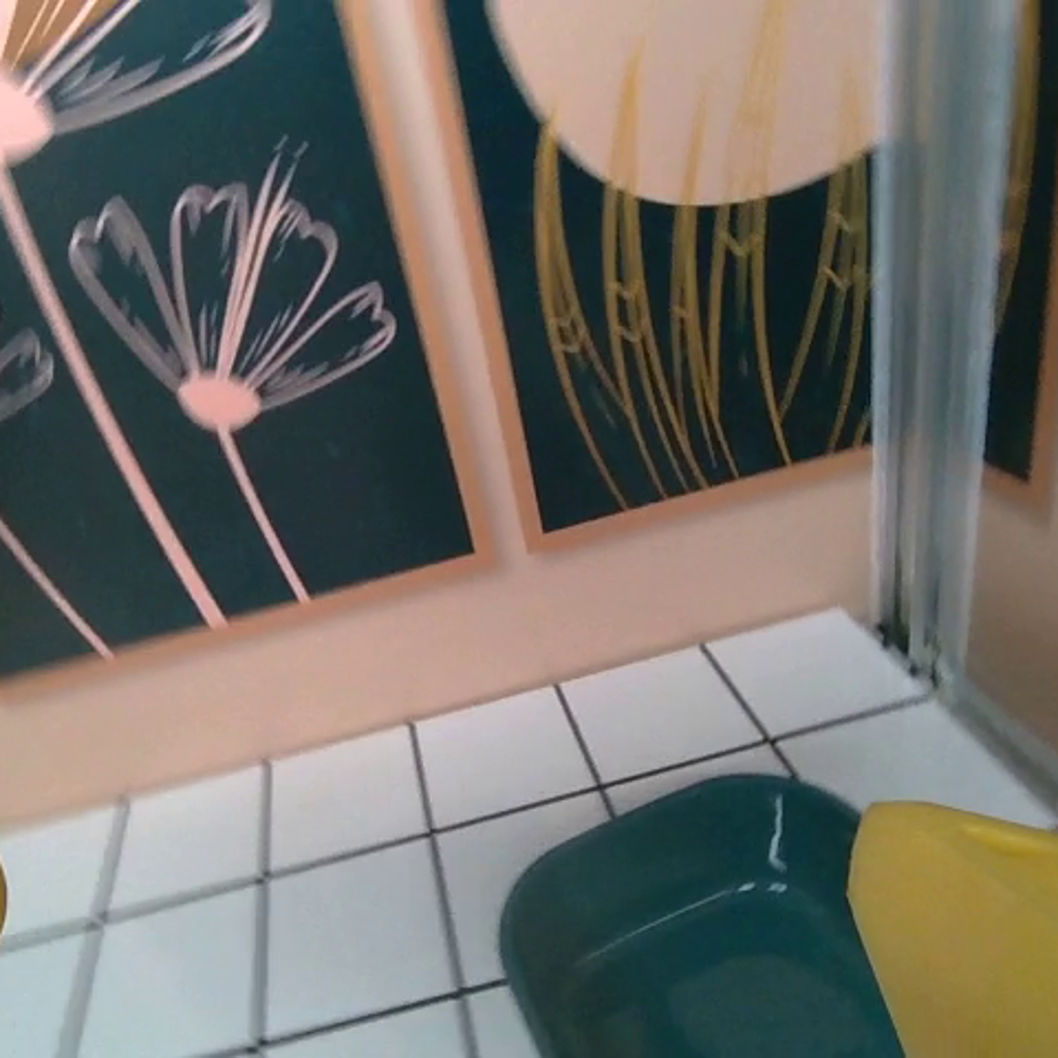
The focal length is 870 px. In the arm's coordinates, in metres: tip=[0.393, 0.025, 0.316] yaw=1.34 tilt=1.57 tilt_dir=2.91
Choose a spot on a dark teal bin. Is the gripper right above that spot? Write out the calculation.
Dark teal bin: pixel (684, 931)
Spot straight below the gripper: below the picture
Offset right in the picture ≈ 0.057 m
Offset up in the picture ≈ 0.213 m
Picture right, in the arm's axes = (cos(yaw), sin(yaw)) = (cos(1.34), sin(1.34)) = (0.229, 0.973)
Picture up, in the arm's axes = (-sin(yaw), cos(yaw)) = (-0.973, 0.229)
Move = offset right × picture right + offset up × picture up = 0.057 × (0.229, 0.973) + 0.213 × (-0.973, 0.229) = (-0.194, 0.104) m
New position = tip + move = (0.393, 0.025) + (-0.194, 0.104) = (0.199, 0.129) m
Distance to move = √((-0.194)² + 0.104²) = 0.220 m
Lined up (within 0.02 m)? 0.220 ≥ 0.02, so no
